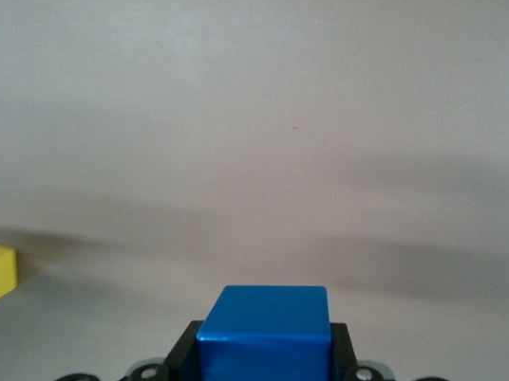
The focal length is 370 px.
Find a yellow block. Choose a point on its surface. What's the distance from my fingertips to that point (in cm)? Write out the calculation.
Where the fingertips would meet: at (270, 342), depth: about 16.4 cm
Yellow block: at (2, 257), depth: about 38.8 cm
Forward = object depth - fingertip depth = 38.8 - 16.4 = 22.4 cm
Right of the fingertips: about -30.1 cm
Down from the fingertips: about -0.8 cm
Straight-line distance = sqrt(forward^2 + right^2 + down^2) = sqrt(22.4^2 + (-30.1)^2 + (-0.8)^2) = 37.5 cm
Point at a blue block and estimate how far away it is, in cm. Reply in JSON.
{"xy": [264, 337], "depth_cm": 13.3}
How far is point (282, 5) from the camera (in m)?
0.30
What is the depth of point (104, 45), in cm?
32.7
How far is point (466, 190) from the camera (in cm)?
33.3
